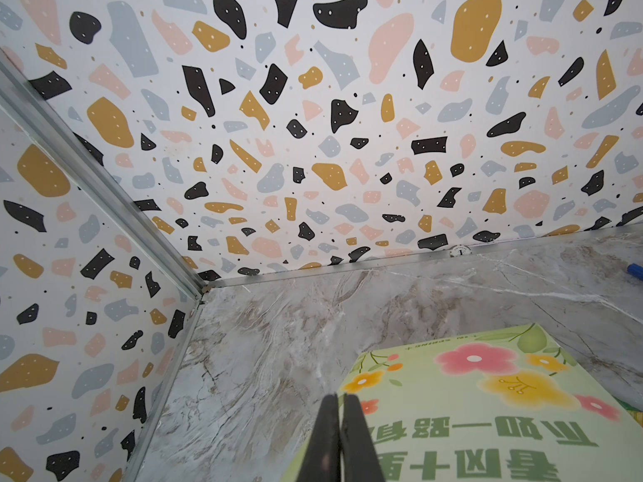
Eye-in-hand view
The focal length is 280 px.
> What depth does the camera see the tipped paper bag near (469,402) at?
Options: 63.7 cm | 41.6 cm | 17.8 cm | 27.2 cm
17.8 cm
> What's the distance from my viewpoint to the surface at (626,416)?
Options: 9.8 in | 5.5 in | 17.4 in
5.5 in
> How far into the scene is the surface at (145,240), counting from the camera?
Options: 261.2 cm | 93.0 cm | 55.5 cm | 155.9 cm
55.5 cm
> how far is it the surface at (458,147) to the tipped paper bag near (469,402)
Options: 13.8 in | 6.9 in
13.8 in
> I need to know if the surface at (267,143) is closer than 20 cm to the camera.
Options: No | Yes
No
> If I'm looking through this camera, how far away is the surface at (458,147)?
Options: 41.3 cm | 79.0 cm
41.3 cm
